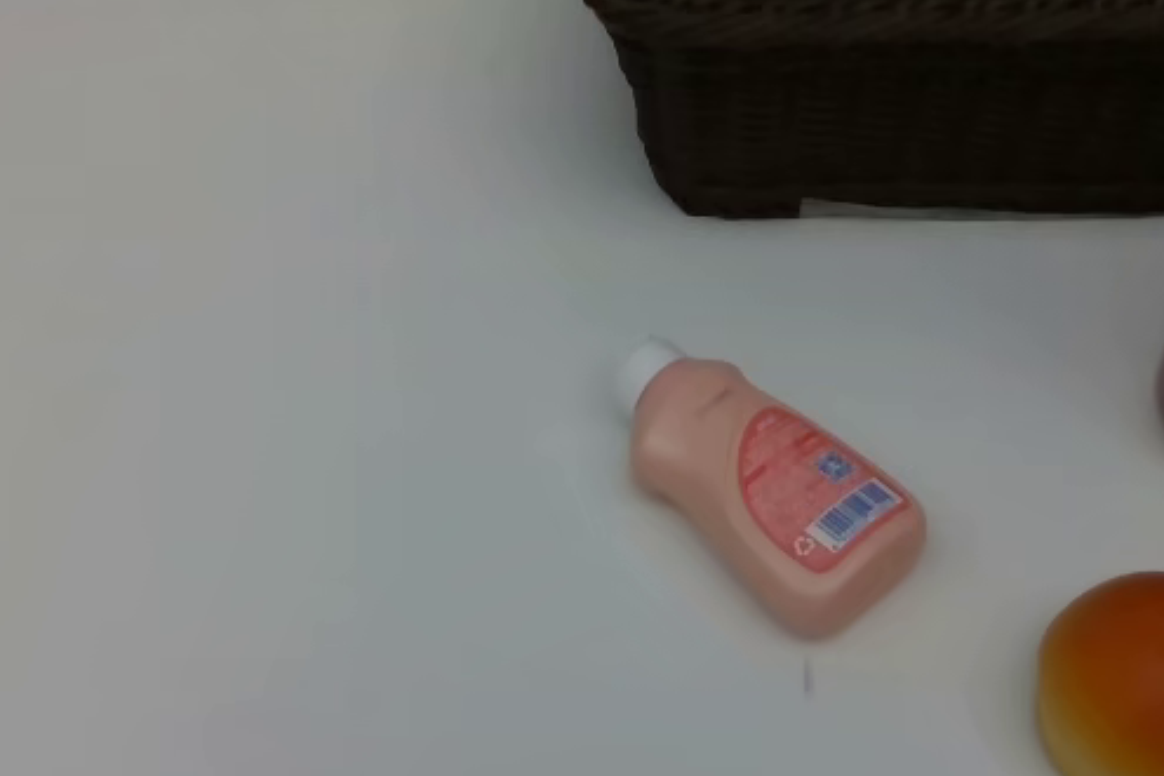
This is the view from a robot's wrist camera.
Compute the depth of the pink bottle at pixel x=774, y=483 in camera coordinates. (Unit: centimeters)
The camera is 42 cm from the pink bottle at pixel x=774, y=483.
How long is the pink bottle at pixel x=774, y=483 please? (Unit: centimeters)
Estimated 11 cm.
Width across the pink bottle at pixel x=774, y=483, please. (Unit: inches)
roughly 2 in
